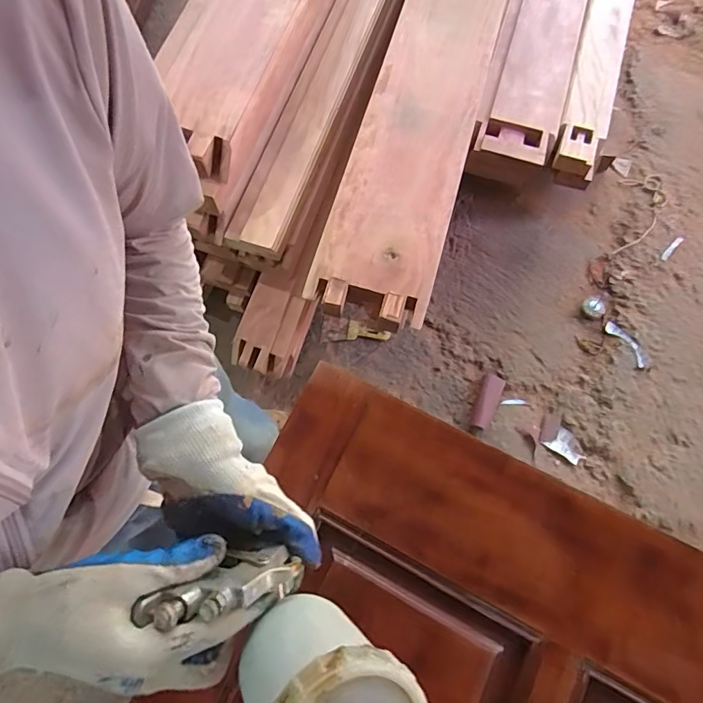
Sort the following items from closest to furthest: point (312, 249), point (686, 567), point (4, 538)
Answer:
point (4, 538), point (686, 567), point (312, 249)

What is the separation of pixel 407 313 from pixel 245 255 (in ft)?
1.68

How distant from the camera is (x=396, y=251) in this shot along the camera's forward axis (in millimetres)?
975

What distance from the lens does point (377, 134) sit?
1049mm

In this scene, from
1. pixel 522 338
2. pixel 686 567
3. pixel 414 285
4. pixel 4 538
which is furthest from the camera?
pixel 522 338

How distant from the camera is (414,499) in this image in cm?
60.6

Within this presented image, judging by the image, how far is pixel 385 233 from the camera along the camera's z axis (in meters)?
0.98

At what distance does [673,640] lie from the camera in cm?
56.0

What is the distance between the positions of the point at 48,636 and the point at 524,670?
0.50m

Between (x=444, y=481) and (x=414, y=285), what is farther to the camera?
(x=414, y=285)

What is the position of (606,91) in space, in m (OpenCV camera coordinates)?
(0.753, -0.768, 1.395)

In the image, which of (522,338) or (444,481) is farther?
(522,338)

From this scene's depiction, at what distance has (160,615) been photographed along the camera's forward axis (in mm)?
287

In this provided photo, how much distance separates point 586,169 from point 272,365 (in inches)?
41.48

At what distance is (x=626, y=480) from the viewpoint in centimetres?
130.1

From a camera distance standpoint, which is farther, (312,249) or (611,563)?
(312,249)

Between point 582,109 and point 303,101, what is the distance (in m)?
0.85

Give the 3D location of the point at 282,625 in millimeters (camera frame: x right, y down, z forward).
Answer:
(-44, 175, 319)

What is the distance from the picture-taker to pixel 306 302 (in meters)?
1.23

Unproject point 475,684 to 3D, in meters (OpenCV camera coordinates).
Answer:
(0.138, 0.368, 0.551)

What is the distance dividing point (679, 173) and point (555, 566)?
1491 millimetres

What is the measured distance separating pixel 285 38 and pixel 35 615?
1115 millimetres

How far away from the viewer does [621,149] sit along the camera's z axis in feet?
5.18
